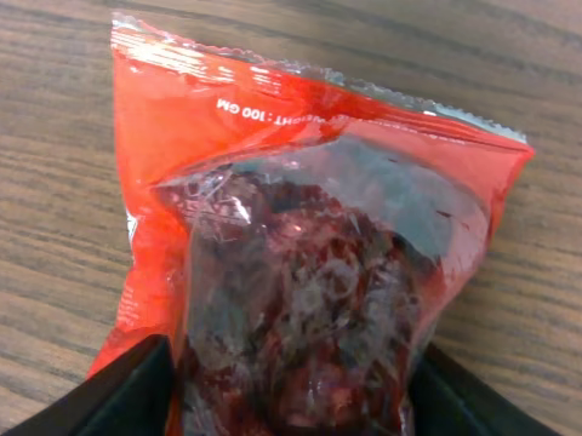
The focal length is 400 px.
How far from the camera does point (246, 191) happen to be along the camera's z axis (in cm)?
9.0

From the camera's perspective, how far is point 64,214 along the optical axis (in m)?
0.134

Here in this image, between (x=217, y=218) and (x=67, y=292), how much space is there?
7.4cm

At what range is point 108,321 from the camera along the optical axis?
0.410 feet

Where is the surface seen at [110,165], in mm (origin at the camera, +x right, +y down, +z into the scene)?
(-64, -19, 138)

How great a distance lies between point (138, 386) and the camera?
0.076 metres

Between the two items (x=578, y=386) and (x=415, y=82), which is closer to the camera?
(x=578, y=386)

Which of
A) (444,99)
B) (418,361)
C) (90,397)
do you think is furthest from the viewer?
(444,99)

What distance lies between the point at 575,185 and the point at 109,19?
0.178 m

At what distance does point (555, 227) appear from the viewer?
0.124 m

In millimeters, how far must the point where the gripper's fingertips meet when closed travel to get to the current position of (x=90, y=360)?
68

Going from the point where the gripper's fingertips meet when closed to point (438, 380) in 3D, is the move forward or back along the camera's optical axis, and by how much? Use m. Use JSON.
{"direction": "back", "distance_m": 0.019}

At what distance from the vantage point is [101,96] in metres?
0.145

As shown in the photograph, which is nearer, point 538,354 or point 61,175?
point 538,354

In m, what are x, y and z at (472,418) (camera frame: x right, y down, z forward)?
(0.029, 0.032, 0.063)

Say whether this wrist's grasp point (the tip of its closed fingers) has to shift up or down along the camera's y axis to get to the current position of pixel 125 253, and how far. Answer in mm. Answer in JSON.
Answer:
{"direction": "up", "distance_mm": 22}

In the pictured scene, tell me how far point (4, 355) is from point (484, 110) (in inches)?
7.02

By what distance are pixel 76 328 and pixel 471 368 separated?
122 millimetres

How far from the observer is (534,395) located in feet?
0.370

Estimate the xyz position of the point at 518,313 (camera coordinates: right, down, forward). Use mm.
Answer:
(68, 29, 119)

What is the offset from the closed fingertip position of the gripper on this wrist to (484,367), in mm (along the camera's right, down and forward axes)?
(59, 10, 20)

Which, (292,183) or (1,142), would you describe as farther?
(1,142)

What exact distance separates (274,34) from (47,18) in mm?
93

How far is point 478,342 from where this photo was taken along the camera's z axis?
117 mm

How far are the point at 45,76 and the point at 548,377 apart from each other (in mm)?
199

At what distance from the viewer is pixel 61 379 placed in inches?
4.78

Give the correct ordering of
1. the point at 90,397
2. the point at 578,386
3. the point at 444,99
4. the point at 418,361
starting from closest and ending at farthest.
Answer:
the point at 90,397, the point at 418,361, the point at 578,386, the point at 444,99
